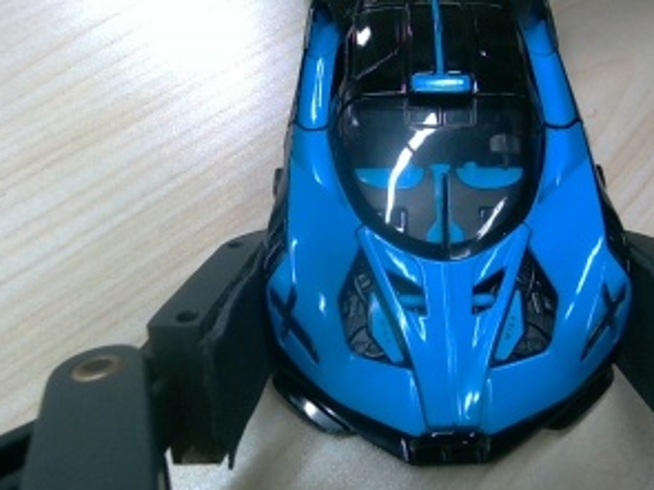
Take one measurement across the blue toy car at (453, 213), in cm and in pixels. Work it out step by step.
Real size ≈ 5.9 cm
Edge pixels: (273, 213), (615, 213)
Apparent size = 615 − 273 = 342 px
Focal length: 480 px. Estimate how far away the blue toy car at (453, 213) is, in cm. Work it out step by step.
Depth = focal length × real size ÷ apparent size = 480 × 5.9 ÷ 342 = 8.3 cm
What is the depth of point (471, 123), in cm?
8.6
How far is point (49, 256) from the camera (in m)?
0.114
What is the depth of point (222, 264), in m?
0.077
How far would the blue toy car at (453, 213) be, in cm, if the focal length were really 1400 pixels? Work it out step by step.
Depth = focal length × real size ÷ apparent size = 1400 × 5.9 ÷ 342 = 24.2 cm
